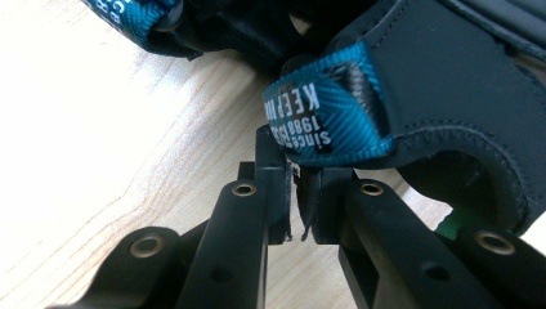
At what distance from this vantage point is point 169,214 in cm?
12.3

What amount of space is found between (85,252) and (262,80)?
0.108 m

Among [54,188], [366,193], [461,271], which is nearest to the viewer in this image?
[461,271]

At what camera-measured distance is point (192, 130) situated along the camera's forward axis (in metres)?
0.125

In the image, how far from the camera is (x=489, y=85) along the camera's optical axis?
0.080 meters

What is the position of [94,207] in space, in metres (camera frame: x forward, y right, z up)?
(0.121, -0.078, -0.023)

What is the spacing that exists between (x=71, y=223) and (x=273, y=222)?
0.094m

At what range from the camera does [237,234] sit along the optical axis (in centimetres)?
6.2

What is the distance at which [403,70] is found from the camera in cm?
7.8

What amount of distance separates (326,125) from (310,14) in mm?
71

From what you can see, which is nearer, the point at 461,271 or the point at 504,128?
the point at 461,271

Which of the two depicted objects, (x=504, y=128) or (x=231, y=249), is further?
(x=504, y=128)

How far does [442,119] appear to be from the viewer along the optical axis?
0.256 feet

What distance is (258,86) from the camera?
128 millimetres

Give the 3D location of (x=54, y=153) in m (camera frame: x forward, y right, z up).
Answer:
(0.120, -0.095, 0.000)

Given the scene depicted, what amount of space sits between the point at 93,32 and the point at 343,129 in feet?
0.399

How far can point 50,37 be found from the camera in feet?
0.401

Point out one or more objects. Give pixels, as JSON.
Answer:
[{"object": "blue strap", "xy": [329, 107]}]
